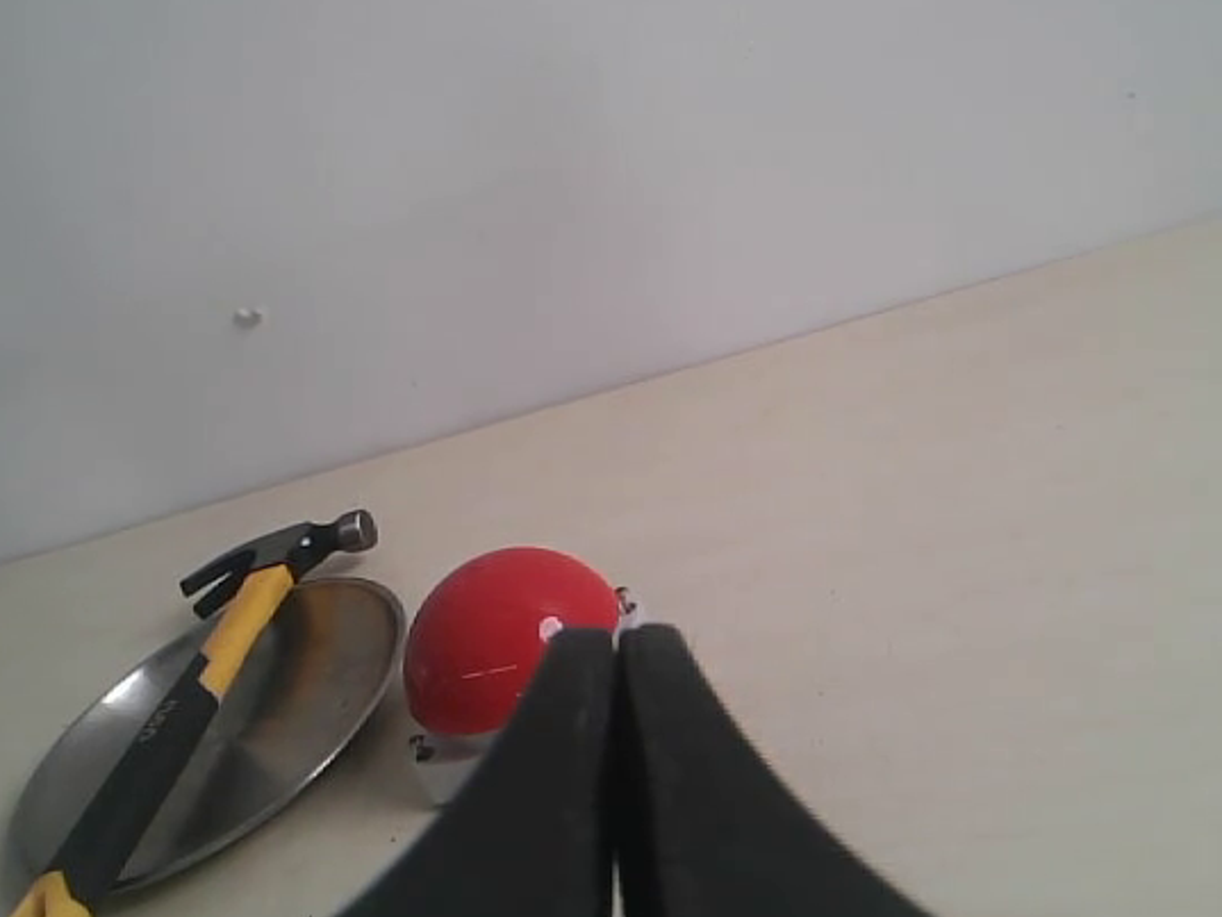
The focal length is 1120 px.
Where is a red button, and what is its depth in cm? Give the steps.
Location: (490, 635)
Edge pixels: (410, 706), (581, 560)
Span in the image = sqrt((581 - 410)**2 + (706 - 560)**2) = 225 px
Real span ~ 8.9 cm
Depth = focal length * real span / span in the image = 1120 * 8.9 / 225 = 44.3 cm
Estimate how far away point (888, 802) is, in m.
0.366
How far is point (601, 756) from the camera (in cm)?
9.1
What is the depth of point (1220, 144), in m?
0.607
